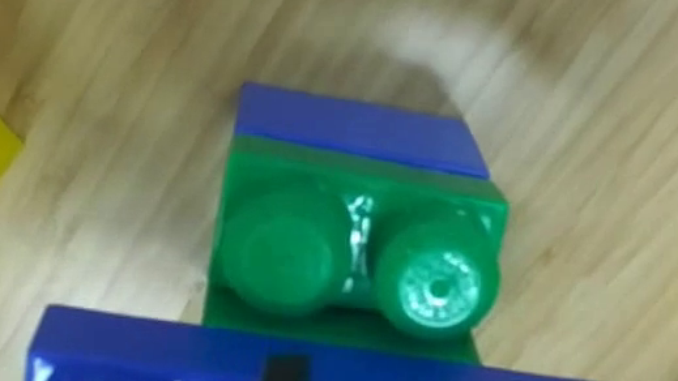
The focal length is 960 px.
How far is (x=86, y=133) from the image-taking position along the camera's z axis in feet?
0.867

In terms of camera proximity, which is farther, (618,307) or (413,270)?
(618,307)

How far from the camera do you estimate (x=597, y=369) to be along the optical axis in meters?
0.305

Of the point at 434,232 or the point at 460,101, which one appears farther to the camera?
the point at 460,101

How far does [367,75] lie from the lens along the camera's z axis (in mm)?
262

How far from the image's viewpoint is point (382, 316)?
8.82 inches

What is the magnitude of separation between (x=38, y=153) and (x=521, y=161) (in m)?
0.134

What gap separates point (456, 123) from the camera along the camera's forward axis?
0.265 m

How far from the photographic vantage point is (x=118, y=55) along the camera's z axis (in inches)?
10.09

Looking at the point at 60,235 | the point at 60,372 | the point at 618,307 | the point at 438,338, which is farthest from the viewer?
the point at 618,307

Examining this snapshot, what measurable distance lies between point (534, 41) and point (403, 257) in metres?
0.090

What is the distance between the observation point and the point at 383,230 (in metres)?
0.211

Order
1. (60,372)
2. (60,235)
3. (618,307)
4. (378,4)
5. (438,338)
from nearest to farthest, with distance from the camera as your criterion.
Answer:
(60,372) → (438,338) → (378,4) → (60,235) → (618,307)

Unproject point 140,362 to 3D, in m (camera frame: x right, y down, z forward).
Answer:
(-0.038, 0.033, 0.186)

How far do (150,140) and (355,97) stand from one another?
0.186 ft

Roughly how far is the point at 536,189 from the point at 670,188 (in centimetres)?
4.1

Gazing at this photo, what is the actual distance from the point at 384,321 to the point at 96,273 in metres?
0.100

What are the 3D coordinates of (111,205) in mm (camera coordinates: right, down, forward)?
(-63, 5, 273)

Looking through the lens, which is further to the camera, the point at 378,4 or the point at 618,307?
the point at 618,307

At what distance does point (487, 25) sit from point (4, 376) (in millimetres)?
177

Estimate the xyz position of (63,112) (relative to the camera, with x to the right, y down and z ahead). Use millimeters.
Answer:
(-73, -20, 262)

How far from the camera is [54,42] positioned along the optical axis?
254 mm

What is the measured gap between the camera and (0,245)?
0.908 feet
